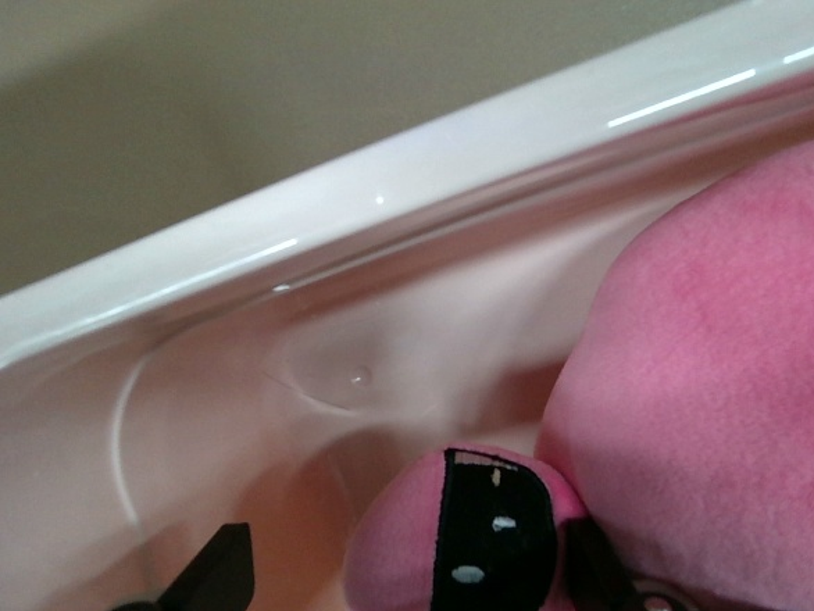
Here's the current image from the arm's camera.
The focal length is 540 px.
Question: Is the gripper to the left of the toy at (717, 415) in the image? (yes/no)
Answer: yes

